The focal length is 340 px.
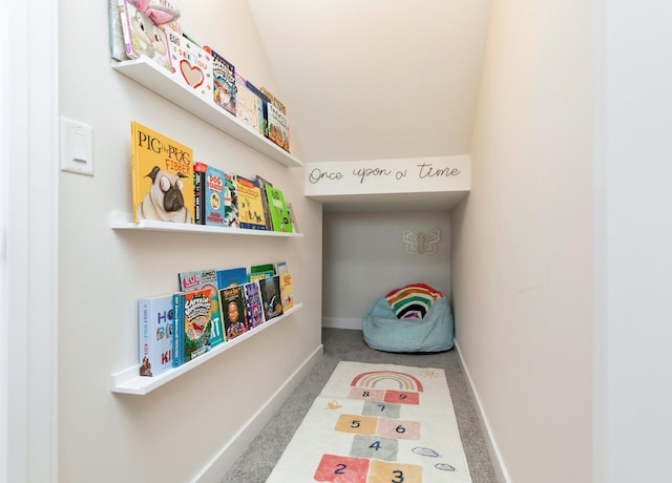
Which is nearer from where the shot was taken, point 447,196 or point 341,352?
point 447,196

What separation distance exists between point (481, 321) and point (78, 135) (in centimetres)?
195

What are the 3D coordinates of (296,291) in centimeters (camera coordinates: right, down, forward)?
(-28, 35, 238)

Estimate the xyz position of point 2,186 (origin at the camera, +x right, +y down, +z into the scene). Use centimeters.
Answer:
(-69, -11, 70)

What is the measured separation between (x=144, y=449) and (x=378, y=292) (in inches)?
123

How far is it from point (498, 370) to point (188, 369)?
1.27 metres

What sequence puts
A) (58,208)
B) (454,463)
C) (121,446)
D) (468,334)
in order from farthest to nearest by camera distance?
1. (468,334)
2. (454,463)
3. (121,446)
4. (58,208)

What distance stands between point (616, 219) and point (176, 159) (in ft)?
3.83

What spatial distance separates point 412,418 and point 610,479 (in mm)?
1470

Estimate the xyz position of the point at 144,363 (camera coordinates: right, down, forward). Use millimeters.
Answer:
(-574, 367, 1007)

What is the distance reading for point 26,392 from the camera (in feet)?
2.35

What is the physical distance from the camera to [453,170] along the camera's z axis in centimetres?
236

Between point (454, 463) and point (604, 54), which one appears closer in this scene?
point (604, 54)

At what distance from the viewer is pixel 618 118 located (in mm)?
583

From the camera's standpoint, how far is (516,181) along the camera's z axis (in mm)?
1212

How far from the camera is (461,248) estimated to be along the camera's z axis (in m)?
2.83

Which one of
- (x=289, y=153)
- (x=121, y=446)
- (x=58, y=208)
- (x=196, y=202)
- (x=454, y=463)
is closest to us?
(x=58, y=208)

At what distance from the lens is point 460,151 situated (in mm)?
2330

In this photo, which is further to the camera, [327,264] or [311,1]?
[327,264]

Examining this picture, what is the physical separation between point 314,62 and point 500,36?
3.31 feet

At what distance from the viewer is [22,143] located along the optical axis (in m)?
0.71

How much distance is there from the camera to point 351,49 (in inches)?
74.7

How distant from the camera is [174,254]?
1196mm
